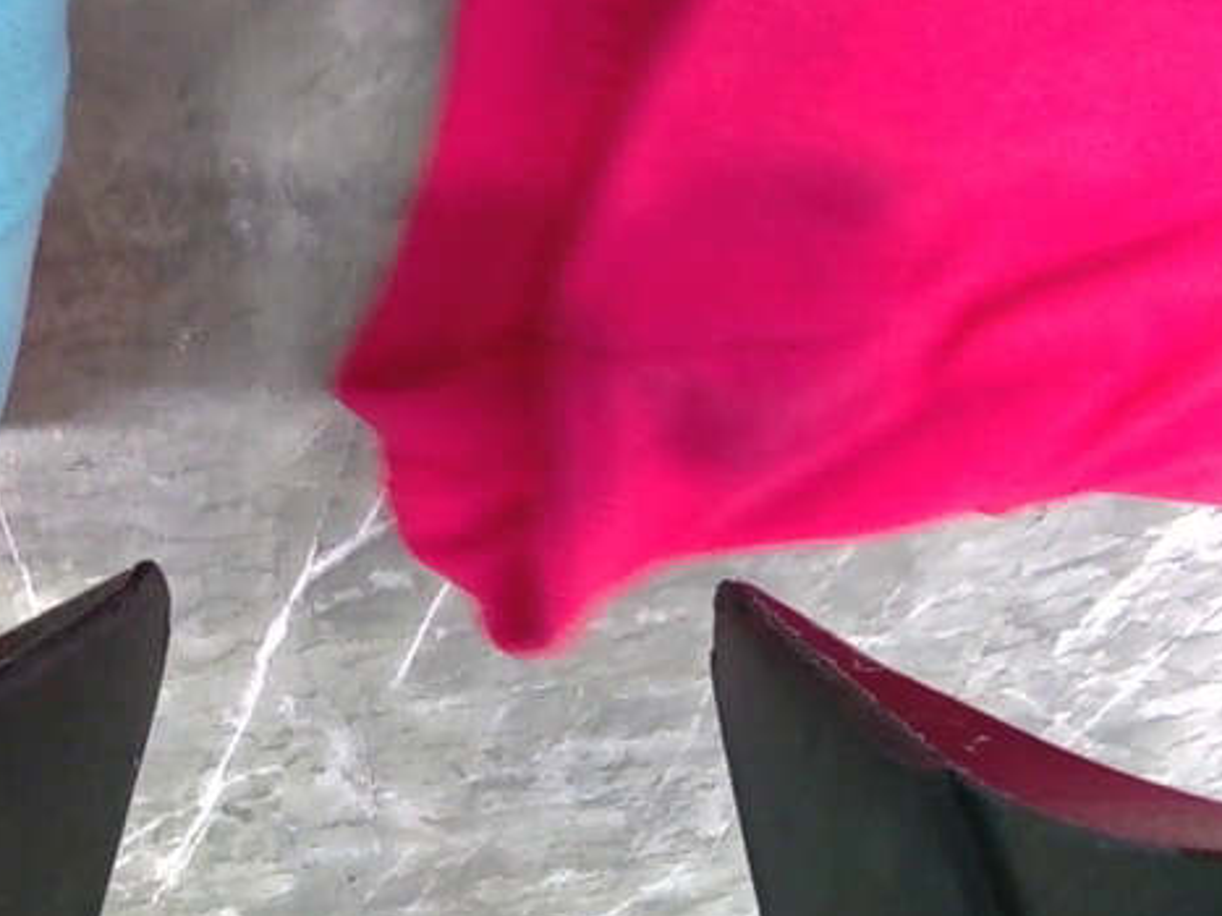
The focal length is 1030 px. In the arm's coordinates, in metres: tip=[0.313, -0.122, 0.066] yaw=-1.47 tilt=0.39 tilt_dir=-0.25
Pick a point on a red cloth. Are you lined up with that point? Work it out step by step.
Red cloth: at (896, 215)
Going straight down, the gripper lands at: (409, 432)
Gap right in the image ≈ 0.087 m
Gap up in the image ≈ 0.040 m
Image right, in the arm's axes = (cos(yaw), sin(yaw)) = (cos(-1.47), sin(-1.47)) = (0.101, -0.995)
Image up, in the arm's axes = (-sin(yaw), cos(yaw)) = (0.995, 0.101)
Move = gap right * image right + gap up * image up = 0.087 * (0.101, -0.995) + 0.040 * (0.995, 0.101) = (0.049, -0.083) m
Target = tip + move = (0.313, -0.122) + (0.049, -0.083) = (0.362, -0.205) m
Length of the move = sqrt(0.049^2 + (-0.083)^2) = 0.096 m
Lined up (within 0.02 m)? 0.096 >= 0.02, so no
